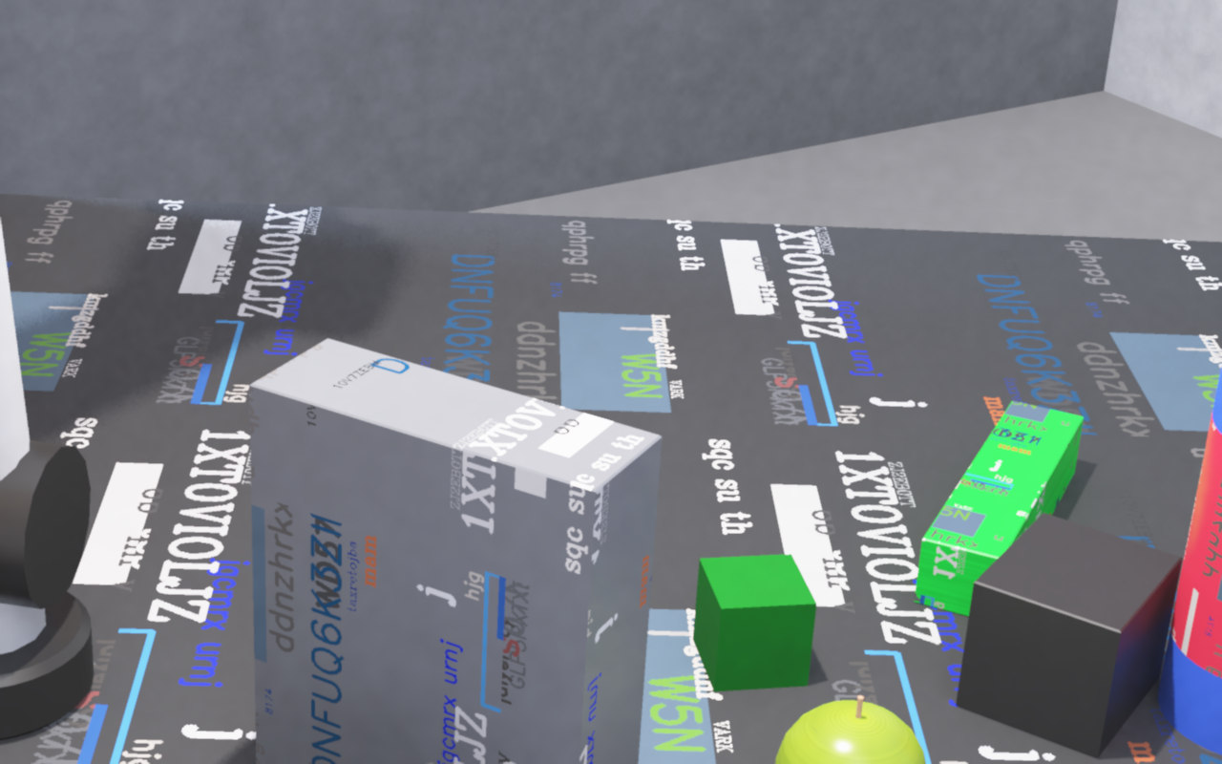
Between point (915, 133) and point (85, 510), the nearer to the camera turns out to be point (85, 510).
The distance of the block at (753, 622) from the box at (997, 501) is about 19.2 centimeters.
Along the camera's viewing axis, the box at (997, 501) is 117.6 centimeters out.
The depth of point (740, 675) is 106.6 centimeters.
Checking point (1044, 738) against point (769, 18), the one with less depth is point (1044, 738).
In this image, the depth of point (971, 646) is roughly 105.0 centimeters.
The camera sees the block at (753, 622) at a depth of 105.4 centimeters.
